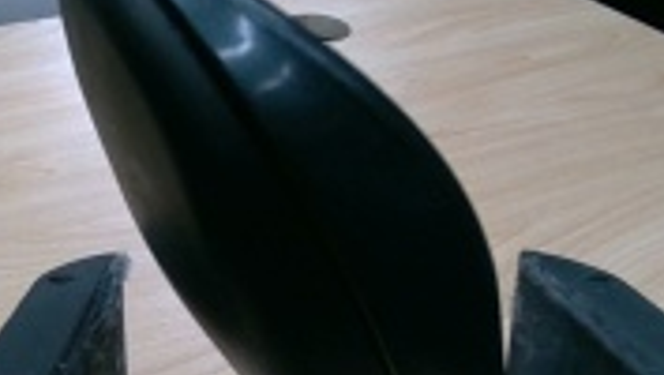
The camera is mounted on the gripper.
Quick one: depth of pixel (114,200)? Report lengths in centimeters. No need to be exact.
40 centimetres
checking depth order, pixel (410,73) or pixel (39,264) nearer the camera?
Pixel (39,264)
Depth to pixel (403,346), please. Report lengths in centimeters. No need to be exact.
8 centimetres
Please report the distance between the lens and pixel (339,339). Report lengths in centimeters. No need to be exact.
8 centimetres
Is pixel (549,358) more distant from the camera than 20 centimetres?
Nope
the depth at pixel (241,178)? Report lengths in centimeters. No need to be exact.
8 centimetres
